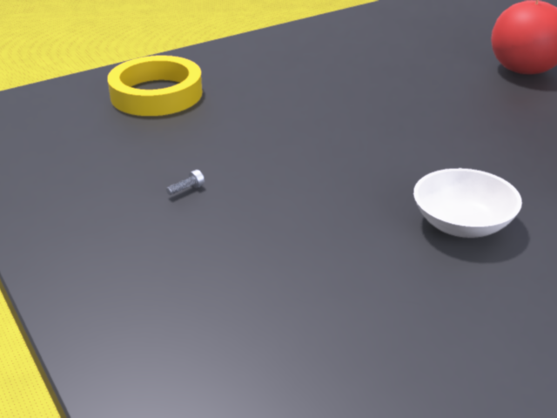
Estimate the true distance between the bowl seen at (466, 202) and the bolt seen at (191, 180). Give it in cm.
24.1 cm
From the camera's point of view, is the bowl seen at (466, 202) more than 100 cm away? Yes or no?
no
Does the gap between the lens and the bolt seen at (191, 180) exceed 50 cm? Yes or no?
yes
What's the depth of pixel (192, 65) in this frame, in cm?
88.1 cm
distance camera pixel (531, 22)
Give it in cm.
85.7 cm
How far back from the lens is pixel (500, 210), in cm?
66.7 cm
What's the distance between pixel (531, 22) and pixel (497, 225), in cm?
33.0 cm
